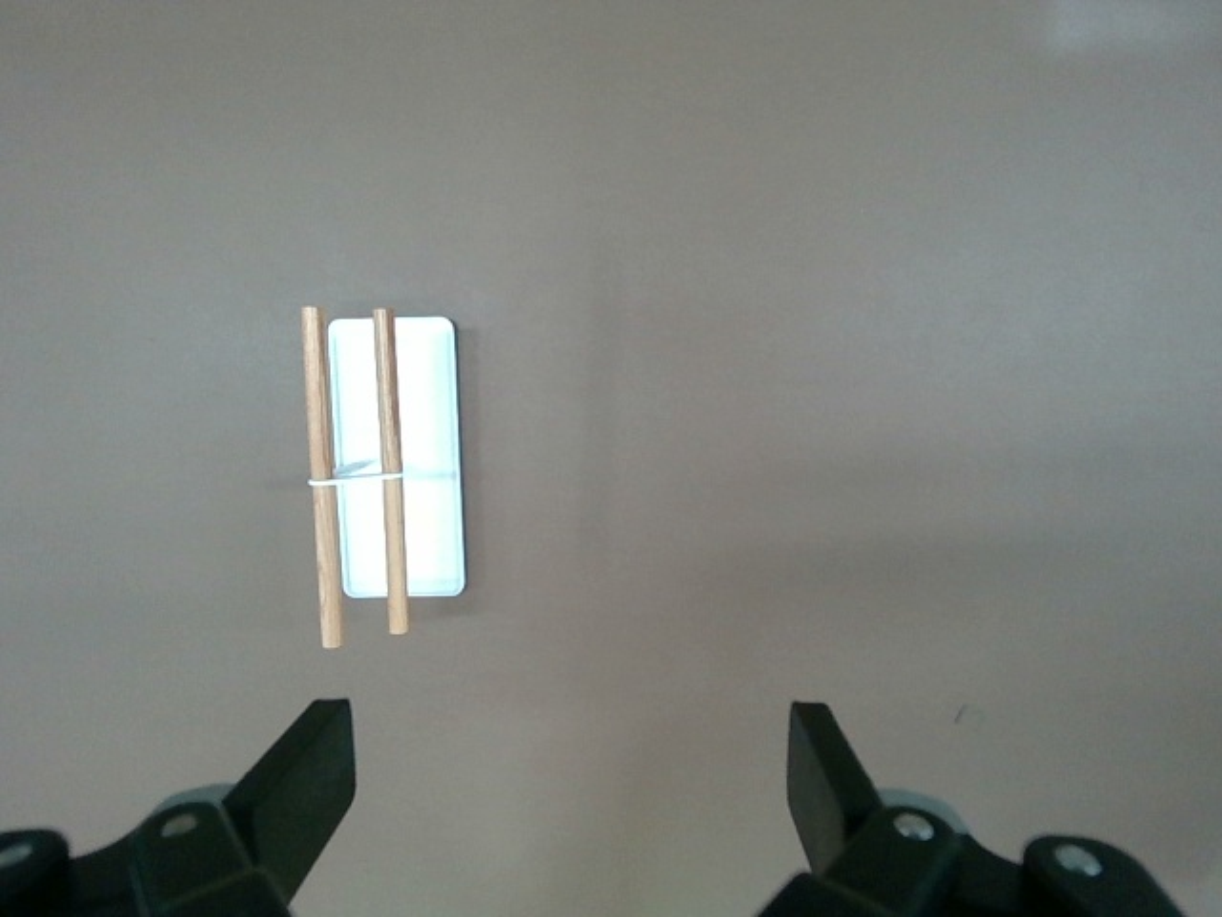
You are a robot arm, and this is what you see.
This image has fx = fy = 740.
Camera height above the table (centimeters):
64.4
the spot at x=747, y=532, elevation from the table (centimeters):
0.0
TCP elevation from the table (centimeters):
48.7
